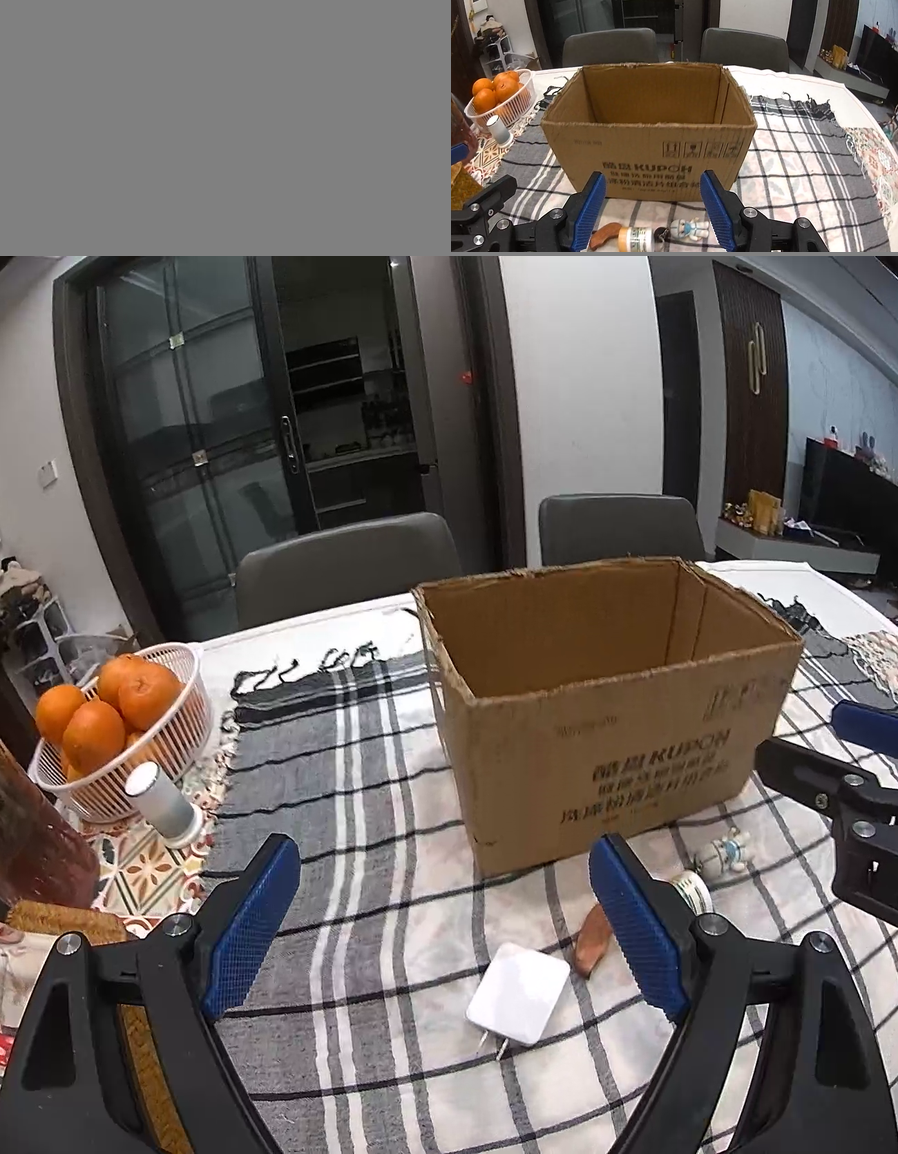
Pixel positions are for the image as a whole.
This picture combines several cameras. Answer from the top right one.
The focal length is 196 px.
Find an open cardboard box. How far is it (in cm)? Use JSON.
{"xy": [650, 156], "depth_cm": 20.3}
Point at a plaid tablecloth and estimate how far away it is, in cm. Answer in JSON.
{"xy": [797, 159], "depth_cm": 30.6}
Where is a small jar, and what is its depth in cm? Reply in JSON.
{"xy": [636, 240], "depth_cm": 19.9}
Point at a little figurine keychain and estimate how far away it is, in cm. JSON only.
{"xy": [688, 229], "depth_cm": 22.0}
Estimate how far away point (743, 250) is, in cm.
6.1
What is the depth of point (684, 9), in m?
1.388
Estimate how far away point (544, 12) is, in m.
1.340
